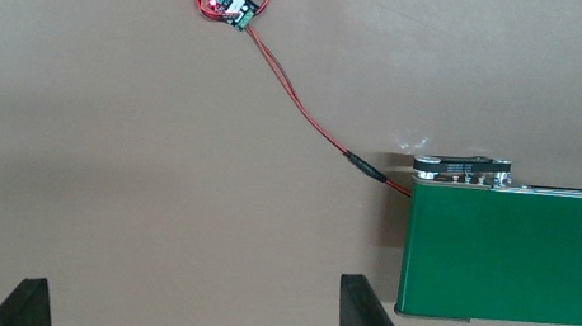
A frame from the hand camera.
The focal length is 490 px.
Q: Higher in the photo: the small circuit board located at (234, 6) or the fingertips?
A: The small circuit board located at (234, 6).
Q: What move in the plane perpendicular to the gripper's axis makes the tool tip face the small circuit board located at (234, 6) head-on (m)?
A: Right 0.016 metres; up 0.134 metres.
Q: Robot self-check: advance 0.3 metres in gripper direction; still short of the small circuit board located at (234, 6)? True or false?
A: True.
